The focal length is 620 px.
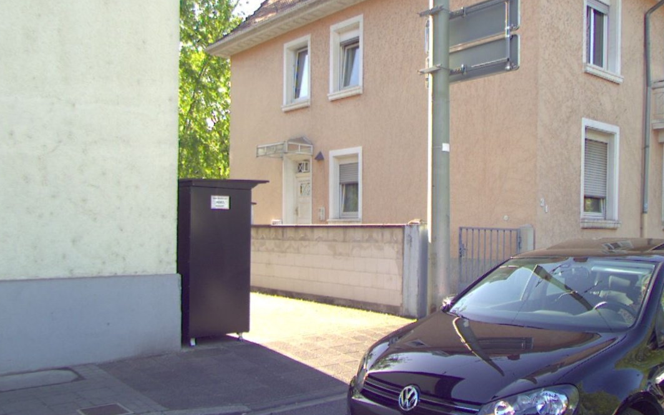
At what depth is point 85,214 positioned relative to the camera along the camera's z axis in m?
6.55

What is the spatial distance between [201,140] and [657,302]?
2577 centimetres

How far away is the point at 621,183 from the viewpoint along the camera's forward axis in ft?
47.1

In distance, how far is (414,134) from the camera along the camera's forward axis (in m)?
14.7

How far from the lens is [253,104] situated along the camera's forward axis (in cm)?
2006

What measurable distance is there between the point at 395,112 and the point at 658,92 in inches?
260

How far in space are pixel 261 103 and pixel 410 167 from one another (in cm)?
684

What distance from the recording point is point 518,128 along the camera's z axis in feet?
41.0

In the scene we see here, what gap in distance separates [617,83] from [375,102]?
560 centimetres

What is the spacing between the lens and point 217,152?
92.7 feet

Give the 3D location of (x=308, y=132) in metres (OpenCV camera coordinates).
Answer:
(-0.69, -2.05, 17.83)

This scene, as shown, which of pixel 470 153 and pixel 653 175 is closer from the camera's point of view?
pixel 470 153

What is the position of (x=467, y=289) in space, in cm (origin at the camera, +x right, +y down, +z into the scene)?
(102, 60, 469)

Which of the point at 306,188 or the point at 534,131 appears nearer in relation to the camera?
the point at 534,131

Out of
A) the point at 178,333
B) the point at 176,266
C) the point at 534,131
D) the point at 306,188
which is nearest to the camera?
the point at 176,266

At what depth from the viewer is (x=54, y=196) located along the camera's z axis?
6.35 m

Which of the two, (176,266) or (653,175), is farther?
(653,175)

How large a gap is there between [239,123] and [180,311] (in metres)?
14.1

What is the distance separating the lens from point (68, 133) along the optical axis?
649 cm

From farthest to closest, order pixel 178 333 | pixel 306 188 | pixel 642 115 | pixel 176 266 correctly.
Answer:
pixel 306 188, pixel 642 115, pixel 178 333, pixel 176 266

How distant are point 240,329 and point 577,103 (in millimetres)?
9012

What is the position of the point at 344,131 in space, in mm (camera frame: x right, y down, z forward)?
(329, -1947, 16588)

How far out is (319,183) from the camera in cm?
1734
